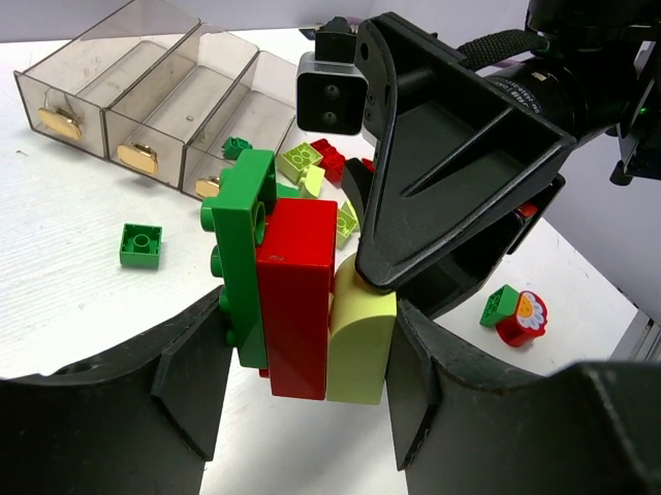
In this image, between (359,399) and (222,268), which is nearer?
(222,268)

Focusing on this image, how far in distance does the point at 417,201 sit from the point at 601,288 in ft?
1.940

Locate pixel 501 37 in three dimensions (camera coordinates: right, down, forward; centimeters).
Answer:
(8.1, -9.7, 18.1)

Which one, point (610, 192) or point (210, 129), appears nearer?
point (210, 129)

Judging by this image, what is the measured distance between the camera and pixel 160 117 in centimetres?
47.2

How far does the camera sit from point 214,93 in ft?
1.740

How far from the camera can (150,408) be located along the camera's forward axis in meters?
0.075

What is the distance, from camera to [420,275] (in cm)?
18.6

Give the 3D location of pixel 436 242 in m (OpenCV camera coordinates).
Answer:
(0.034, -0.003, 0.122)

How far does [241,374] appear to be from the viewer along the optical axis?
0.340 meters

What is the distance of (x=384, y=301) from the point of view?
0.387 feet

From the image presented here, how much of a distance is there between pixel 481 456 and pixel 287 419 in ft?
0.978

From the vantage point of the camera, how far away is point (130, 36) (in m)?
0.509

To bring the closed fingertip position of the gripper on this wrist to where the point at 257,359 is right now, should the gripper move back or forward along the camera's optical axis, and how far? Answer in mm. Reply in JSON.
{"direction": "back", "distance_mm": 19}

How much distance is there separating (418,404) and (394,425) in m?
0.036

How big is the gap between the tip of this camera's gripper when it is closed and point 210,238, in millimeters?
278

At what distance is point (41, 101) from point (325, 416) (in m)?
0.383

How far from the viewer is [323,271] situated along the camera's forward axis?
105 millimetres

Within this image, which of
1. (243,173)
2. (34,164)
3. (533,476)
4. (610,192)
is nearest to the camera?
(533,476)

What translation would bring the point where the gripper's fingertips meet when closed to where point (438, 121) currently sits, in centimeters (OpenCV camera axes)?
(4.9, -6.6, 0.4)

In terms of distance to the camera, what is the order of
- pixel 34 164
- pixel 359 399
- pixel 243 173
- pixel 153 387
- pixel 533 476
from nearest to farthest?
pixel 533 476 < pixel 153 387 < pixel 243 173 < pixel 359 399 < pixel 34 164

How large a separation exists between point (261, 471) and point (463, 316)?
0.275m

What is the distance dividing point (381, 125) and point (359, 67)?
0.030m

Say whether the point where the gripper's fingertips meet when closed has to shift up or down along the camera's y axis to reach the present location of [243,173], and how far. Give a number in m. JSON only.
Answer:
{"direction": "up", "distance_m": 0.037}

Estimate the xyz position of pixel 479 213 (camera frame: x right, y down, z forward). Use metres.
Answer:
(0.049, -0.012, 0.127)

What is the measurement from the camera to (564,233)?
2.192ft
